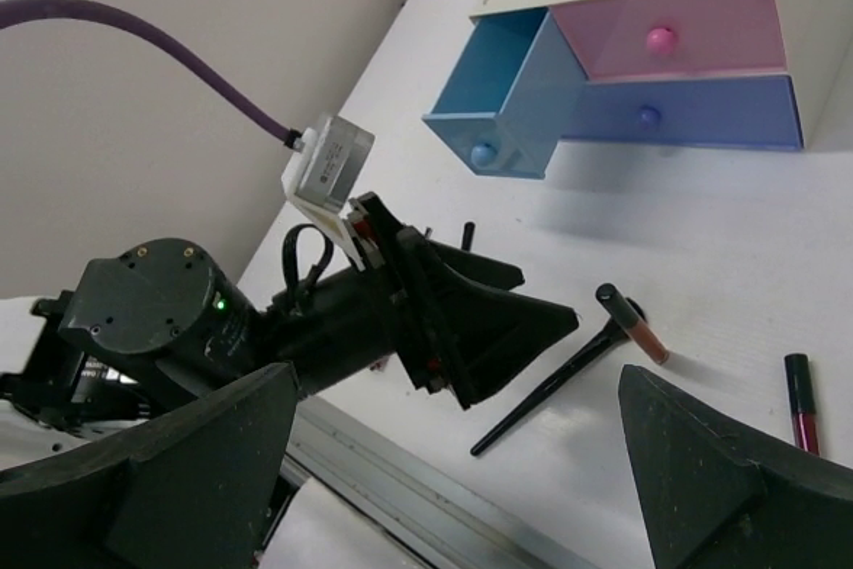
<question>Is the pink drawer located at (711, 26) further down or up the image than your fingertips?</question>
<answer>up</answer>
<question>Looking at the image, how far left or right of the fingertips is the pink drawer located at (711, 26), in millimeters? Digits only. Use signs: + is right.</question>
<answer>150</answer>
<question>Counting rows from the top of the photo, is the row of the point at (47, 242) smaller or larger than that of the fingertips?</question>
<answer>smaller</answer>
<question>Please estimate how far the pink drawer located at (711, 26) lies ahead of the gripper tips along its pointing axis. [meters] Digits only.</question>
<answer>0.279</answer>
